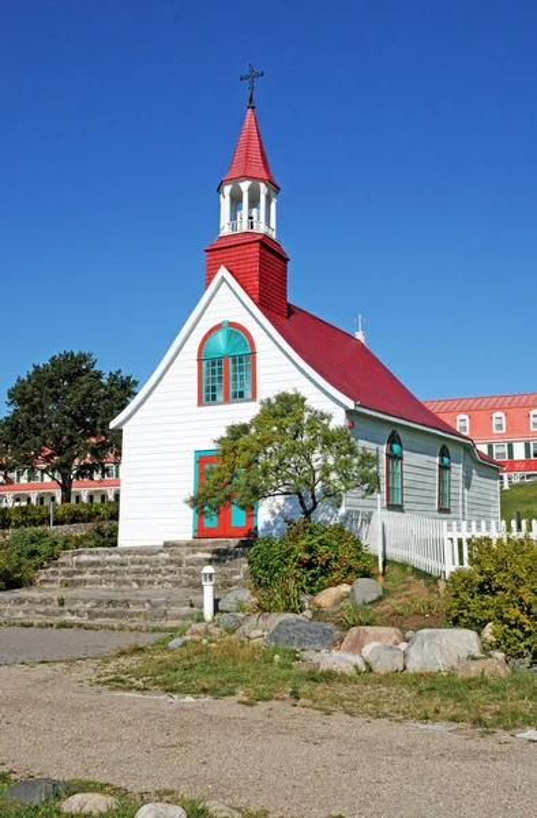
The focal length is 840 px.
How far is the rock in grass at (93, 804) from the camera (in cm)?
505.9
